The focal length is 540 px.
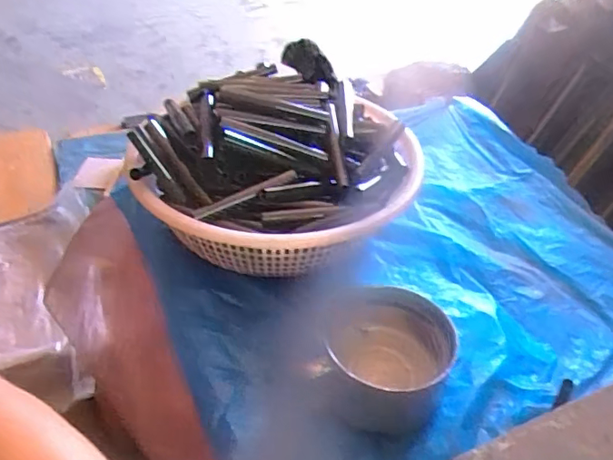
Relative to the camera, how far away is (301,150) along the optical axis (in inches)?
28.60

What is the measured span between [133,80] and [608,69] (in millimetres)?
2055

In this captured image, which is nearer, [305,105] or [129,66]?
[305,105]

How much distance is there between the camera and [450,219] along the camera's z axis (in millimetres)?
840

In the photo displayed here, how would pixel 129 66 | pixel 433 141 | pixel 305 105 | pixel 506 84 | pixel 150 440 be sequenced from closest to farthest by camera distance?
pixel 150 440 → pixel 305 105 → pixel 433 141 → pixel 506 84 → pixel 129 66

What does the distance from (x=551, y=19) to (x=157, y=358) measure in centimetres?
114.6

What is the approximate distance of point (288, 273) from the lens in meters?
0.717

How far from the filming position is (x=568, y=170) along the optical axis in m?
1.366

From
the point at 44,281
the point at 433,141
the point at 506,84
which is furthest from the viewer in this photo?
the point at 506,84

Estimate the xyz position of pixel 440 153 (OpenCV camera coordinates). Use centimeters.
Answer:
(24.1, -13.7, 97.7)

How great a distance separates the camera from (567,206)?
0.878 metres

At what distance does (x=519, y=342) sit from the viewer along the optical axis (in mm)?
660

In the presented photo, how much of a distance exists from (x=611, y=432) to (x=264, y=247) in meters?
0.381

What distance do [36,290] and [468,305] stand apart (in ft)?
3.126

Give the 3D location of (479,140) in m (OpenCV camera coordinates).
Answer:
(0.321, -0.166, 1.005)

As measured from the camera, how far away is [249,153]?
2.297ft

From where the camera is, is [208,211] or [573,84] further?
[573,84]

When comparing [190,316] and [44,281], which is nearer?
[190,316]

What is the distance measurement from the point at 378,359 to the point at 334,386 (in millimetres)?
58

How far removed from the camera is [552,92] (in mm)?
1350

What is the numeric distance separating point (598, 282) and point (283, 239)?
441 millimetres

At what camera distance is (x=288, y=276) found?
2.373ft

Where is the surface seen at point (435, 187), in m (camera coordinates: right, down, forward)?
(0.210, -0.069, 0.884)
